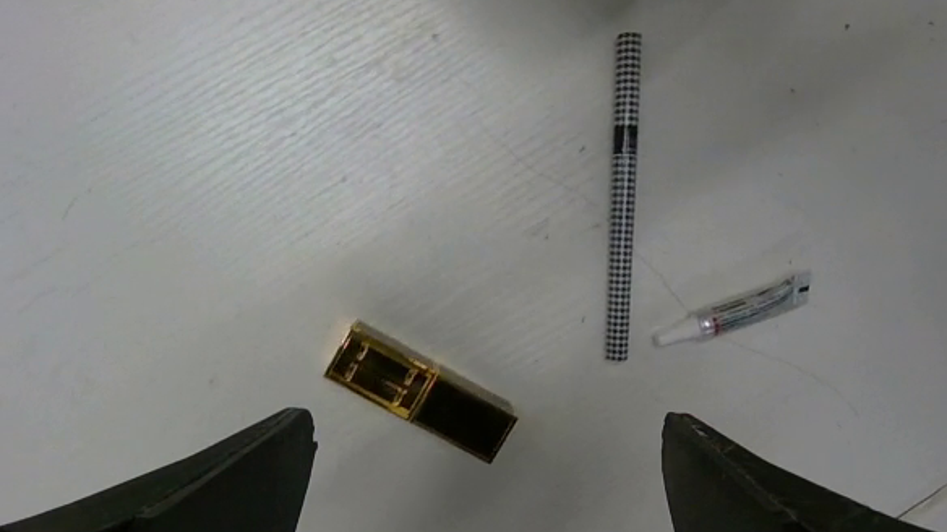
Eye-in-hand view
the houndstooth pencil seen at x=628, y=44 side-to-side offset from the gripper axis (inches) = 2.0 to the right
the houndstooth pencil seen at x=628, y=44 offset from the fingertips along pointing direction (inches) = 6.7
